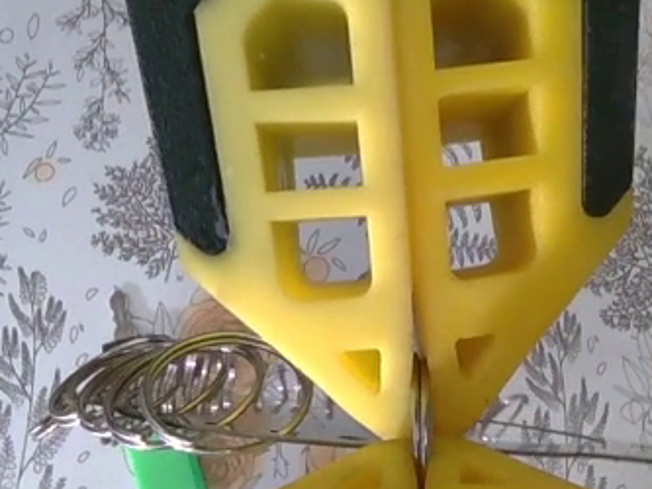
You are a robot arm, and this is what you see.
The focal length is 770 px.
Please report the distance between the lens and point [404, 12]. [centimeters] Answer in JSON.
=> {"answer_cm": 7.6}
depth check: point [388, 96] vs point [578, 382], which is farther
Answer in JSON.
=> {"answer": "point [578, 382]"}
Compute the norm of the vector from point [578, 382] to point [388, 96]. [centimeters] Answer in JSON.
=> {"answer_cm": 25.5}
